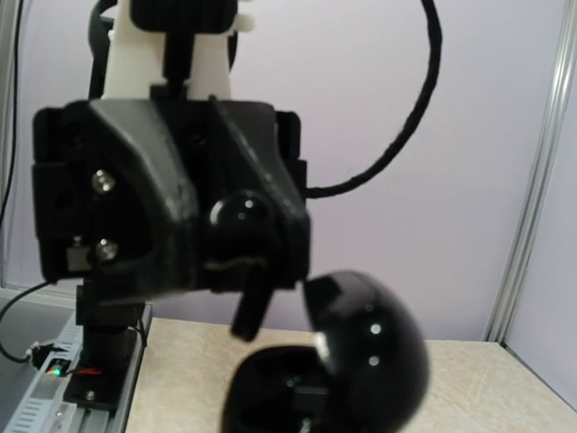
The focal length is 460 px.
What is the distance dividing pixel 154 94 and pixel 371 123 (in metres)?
0.686

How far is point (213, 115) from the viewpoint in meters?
0.146

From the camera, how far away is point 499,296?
944 mm

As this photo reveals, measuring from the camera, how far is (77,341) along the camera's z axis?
2.143ft

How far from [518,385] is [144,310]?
0.686 metres

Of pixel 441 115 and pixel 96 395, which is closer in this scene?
pixel 96 395

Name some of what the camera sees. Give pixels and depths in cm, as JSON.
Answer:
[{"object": "black charging case", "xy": [270, 393], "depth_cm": 8.8}, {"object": "glossy black earbud", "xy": [241, 215], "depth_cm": 8.8}]

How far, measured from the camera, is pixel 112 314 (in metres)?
0.554

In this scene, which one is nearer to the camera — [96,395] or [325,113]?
[96,395]

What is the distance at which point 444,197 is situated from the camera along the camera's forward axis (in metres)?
0.871

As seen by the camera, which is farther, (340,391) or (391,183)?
(391,183)

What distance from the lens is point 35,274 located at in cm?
78.2

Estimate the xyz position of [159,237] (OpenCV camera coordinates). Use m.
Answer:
(-0.025, 0.004, 0.091)

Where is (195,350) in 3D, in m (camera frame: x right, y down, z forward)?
(-0.140, 0.210, 0.702)

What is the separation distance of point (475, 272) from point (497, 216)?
5.04 inches

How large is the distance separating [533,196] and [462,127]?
223 mm

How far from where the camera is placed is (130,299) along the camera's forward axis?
0.120 metres

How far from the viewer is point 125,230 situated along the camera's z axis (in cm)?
13.5
